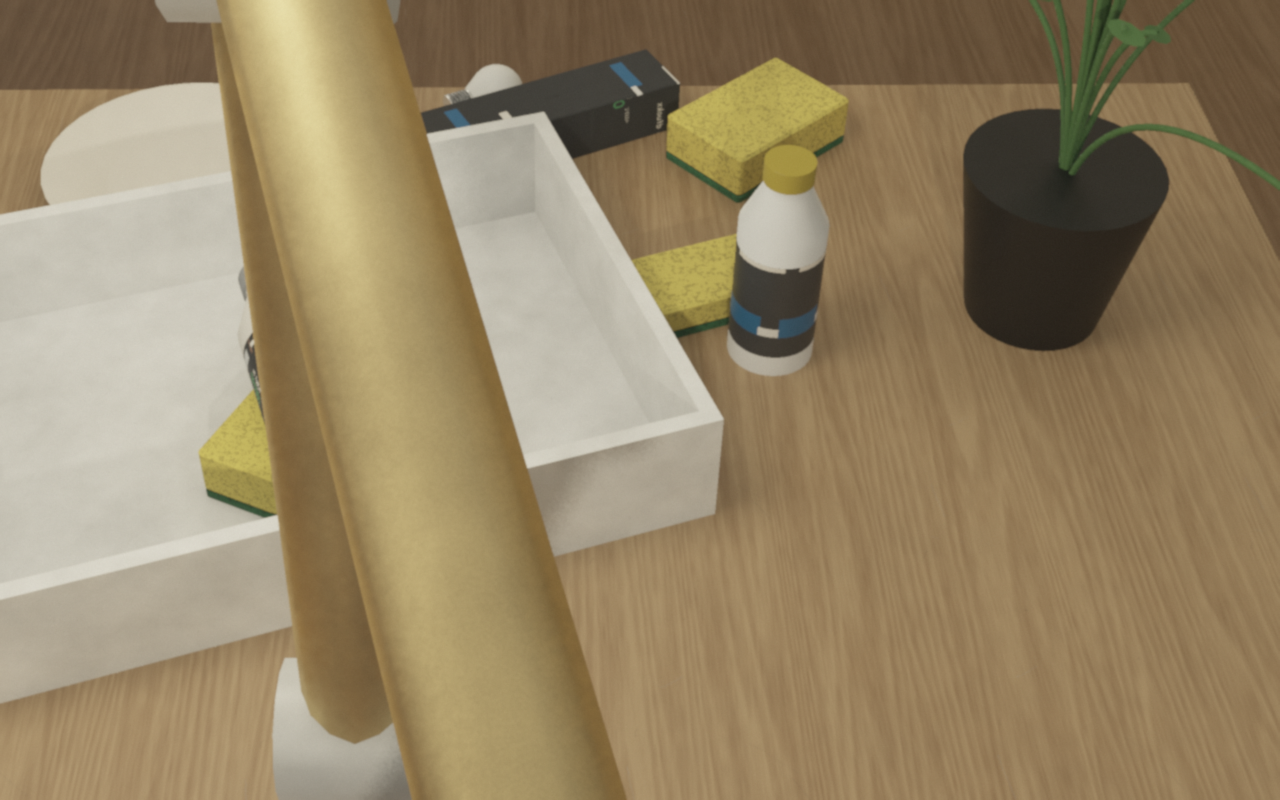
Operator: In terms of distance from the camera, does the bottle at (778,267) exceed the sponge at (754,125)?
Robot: No
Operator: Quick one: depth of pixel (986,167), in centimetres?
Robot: 103.2 cm
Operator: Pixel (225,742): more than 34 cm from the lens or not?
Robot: Yes
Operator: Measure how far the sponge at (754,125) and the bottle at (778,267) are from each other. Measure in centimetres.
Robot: 21.6 cm
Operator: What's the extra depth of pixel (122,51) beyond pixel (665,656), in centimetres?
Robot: 150.9 cm
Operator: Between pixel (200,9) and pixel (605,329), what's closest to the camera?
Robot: Pixel (200,9)
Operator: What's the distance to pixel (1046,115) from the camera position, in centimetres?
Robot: 107.4 cm
